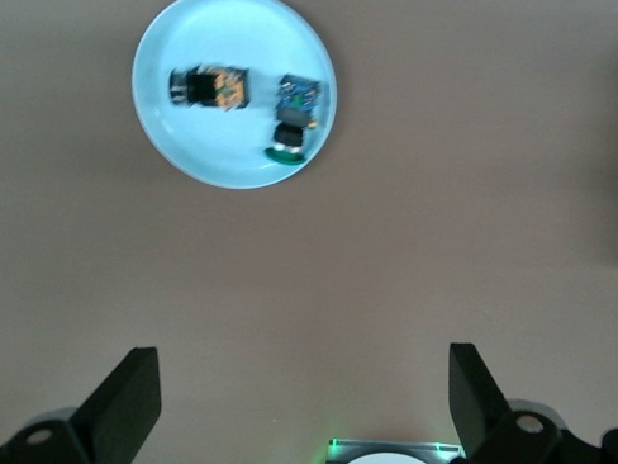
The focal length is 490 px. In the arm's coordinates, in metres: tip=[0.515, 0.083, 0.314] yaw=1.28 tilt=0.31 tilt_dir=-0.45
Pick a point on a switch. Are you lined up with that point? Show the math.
Switch: pixel (210, 89)
Going straight down, the gripper lands at: (343, 102)
Error right in the picture ~ -0.115 m
Error up in the picture ~ 0.021 m
Picture right, in the arm's axes = (cos(yaw), sin(yaw)) = (cos(1.28), sin(1.28)) = (0.287, 0.958)
Picture up, in the arm's axes = (-sin(yaw), cos(yaw)) = (-0.958, 0.287)
Move = error right * picture right + error up * picture up = -0.115 * (0.287, 0.958) + 0.021 * (-0.958, 0.287) = (-0.053, -0.104) m
New position = tip + move = (0.515, 0.083) + (-0.053, -0.104) = (0.462, -0.021) m
Length of the move = sqrt((-0.053)**2 + (-0.104)**2) = 0.117 m
Lined up (within 0.02 m)? 0.117 >= 0.02, so no
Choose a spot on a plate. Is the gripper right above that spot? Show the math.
Plate: pixel (220, 148)
Going straight down, the gripper lands at: (343, 102)
Error right in the picture ~ -0.120 m
Error up in the picture ~ -0.044 m
Picture right, in the arm's axes = (cos(yaw), sin(yaw)) = (cos(1.28), sin(1.28)) = (0.287, 0.958)
Picture up, in the arm's axes = (-sin(yaw), cos(yaw)) = (-0.958, 0.287)
Move = error right * picture right + error up * picture up = -0.120 * (0.287, 0.958) + (-0.044) * (-0.958, 0.287) = (0.008, -0.128) m
New position = tip + move = (0.515, 0.083) + (0.008, -0.128) = (0.523, -0.045) m
Length of the move = sqrt(0.008**2 + (-0.128)**2) = 0.128 m
Lined up (within 0.02 m)? 0.128 >= 0.02, so no
